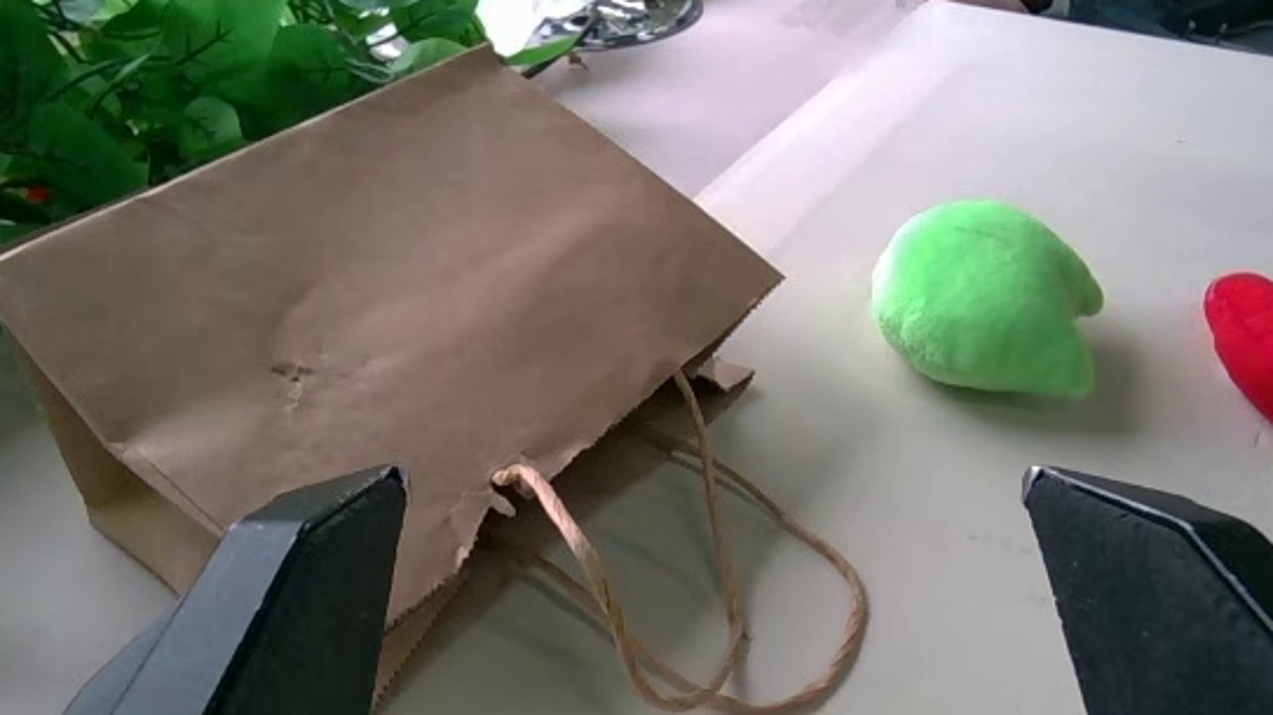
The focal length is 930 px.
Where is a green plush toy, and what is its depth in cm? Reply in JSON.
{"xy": [983, 294], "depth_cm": 30.9}
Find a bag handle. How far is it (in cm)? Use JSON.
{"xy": [791, 523], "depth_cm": 30.2}
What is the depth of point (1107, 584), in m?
0.090
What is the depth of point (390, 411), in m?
0.251
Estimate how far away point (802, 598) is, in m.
0.283
